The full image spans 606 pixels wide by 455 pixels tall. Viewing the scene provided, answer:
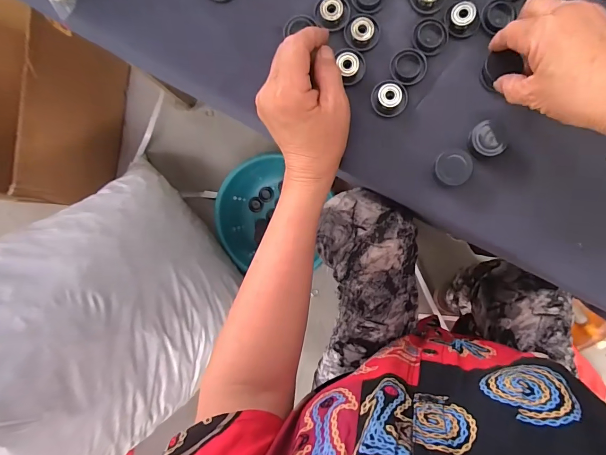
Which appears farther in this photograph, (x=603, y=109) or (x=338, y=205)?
(x=338, y=205)

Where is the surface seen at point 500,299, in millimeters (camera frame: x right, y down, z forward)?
(247, 90, 418)

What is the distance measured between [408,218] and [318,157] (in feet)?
0.44

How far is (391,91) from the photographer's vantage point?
0.33 m

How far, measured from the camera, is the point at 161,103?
2.894ft

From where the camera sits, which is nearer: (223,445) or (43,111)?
(223,445)

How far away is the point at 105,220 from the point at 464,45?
58.7 centimetres

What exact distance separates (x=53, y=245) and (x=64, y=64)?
410 mm

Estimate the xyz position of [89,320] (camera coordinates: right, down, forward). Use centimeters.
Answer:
(-28.3, 12.6, 51.0)

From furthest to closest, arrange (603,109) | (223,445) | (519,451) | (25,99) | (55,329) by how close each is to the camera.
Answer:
(25,99) → (55,329) → (223,445) → (603,109) → (519,451)

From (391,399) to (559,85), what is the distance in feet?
0.86

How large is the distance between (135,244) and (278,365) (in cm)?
38.6

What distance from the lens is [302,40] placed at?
28.6cm

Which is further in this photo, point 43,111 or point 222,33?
point 43,111

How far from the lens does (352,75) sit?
0.34 metres

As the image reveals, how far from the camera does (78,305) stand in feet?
1.67

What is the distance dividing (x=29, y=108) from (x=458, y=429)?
821 mm

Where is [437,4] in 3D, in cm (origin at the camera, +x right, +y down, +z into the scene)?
(13.0, -21.3, 33.8)

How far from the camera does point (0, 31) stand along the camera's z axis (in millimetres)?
896

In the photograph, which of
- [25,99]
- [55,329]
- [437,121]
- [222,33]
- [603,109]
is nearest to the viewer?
[603,109]

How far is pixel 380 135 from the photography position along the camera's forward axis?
34.7 cm

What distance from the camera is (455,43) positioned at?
0.33 meters

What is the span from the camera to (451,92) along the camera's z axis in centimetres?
33.2
